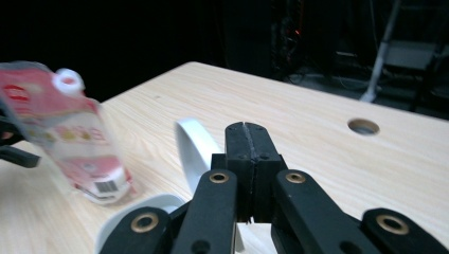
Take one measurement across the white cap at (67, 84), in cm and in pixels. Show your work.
Physical size ≈ 2.2 cm
Edge pixels: (63, 92), (75, 72)
Size in pixels = √((75 − 63)² + (92 − 72)²) = 23 px
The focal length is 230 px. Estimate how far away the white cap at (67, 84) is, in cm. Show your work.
Depth = focal length × physical size / size in pixels = 230 × 2.2 / 23 = 22.0 cm
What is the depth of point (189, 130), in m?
0.144
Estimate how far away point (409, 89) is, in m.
1.536
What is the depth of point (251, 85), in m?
0.577
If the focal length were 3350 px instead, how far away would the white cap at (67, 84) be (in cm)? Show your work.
Depth = focal length × physical size / size in pixels = 3350 × 2.2 / 23 = 320.4 cm
